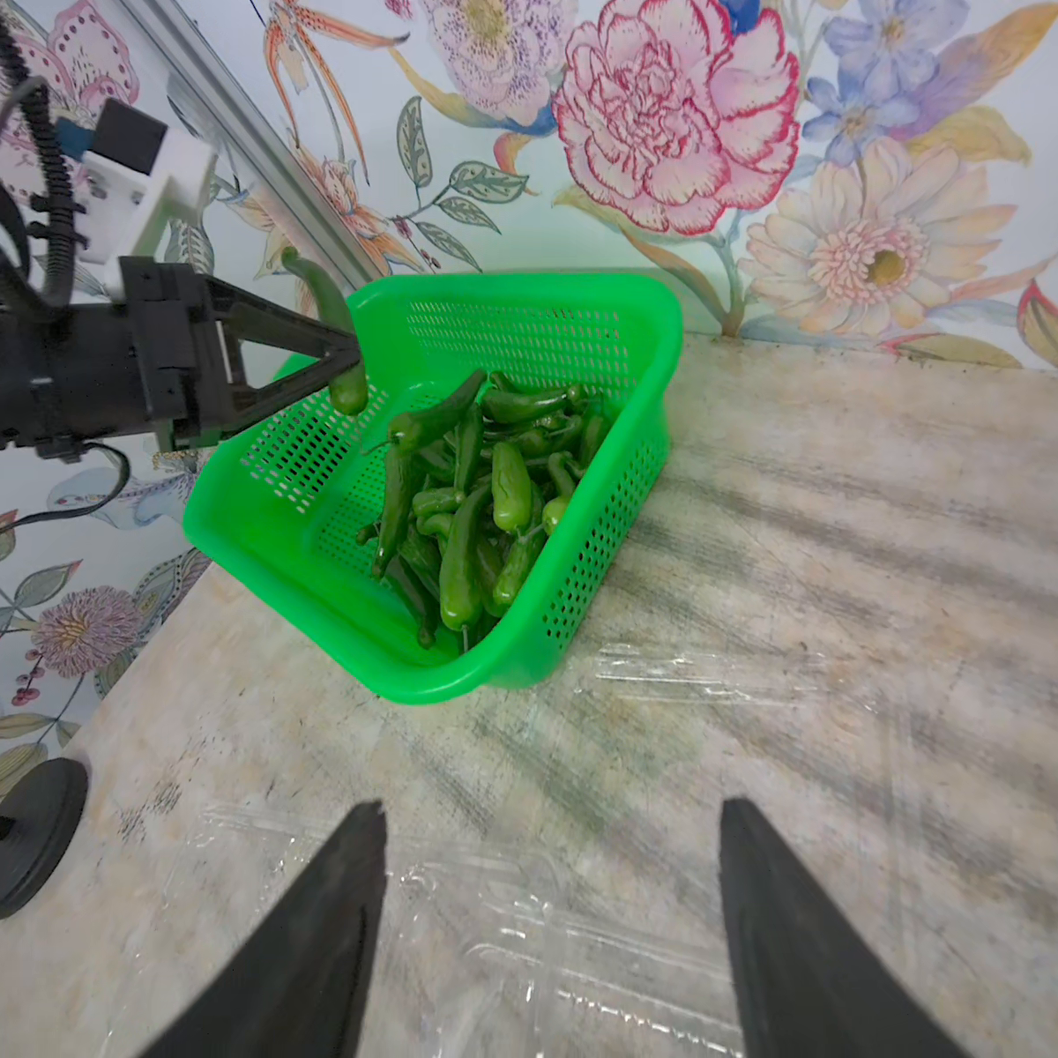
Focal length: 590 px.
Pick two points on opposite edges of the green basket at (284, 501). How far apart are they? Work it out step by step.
Actual span ~ 26.5 cm
Edges: (316, 642), (620, 275)
Span in the image = sqrt((620 - 316)**2 + (642 - 275)**2) = 477 px
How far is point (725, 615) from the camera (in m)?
0.325
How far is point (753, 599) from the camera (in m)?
0.322
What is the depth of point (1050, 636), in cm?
25.4
